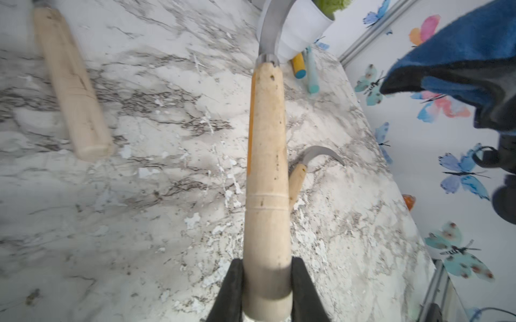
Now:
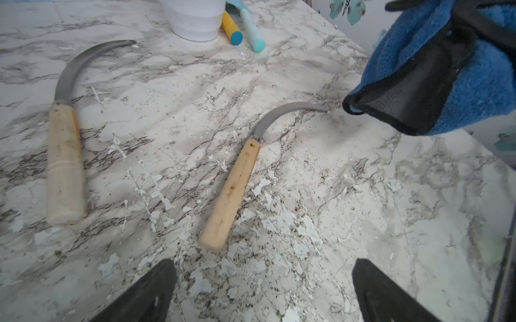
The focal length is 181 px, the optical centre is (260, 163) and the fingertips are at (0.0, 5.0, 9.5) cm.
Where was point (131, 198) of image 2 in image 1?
[213, 171]
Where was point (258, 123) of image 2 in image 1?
[304, 152]
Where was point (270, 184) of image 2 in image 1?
[304, 205]
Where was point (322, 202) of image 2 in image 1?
[332, 235]
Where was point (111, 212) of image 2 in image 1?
[198, 176]
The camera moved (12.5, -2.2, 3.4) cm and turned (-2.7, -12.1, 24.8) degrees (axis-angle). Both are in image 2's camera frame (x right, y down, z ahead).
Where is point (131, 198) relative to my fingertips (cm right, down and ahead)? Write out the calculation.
Same point in image 1: (213, 171)
Lens distortion: small
Corrected for the turn = (213, 171) rotated by (2.7, 12.1, -24.8) degrees = (257, 173)
Parallax in x = 257 - 131 = 126 px
Pixels from centre = 257 - 260 = -3 px
Depth = (focal length × move right - pixels from centre × move ahead) / parallax = (181 × 12.5 - (-3) × 3.4) / 126 = (2262.5 - (-10.2)) / 126 = 2272.7 / 126 = 18.0 cm
Right of the camera ≈ -12.8 cm
Down from the camera ≈ 3.3 cm
From the fingertips = (right, down, depth) - fingertips = (-12.8, 3.3, 18.0) - (0.0, 5.0, 9.5) = (-12.8, -1.7, 8.5) cm
Between the fingers? no
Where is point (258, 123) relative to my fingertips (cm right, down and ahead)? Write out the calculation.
Same point in image 1: (304, 152)
Lens distortion: small
Corrected for the turn = (304, 152) rotated by (2.7, 12.1, -24.8) degrees = (335, 115)
Parallax in x = 335 - 258 = 77 px
Pixels from centre = 335 - 260 = 75 px
Depth = (focal length × move right - pixels from centre × move ahead) / parallax = (181 × 12.5 - 75 × 3.4) / 77 = (2262.5 - 255) / 77 = 2007.5 / 77 = 26.1 cm
Right of the camera ≈ -0.3 cm
Down from the camera ≈ -5.4 cm
From the fingertips = (right, down, depth) - fingertips = (-0.3, -5.4, 26.1) - (0.0, 5.0, 9.5) = (-0.3, -10.4, 16.6) cm
Between the fingers? no
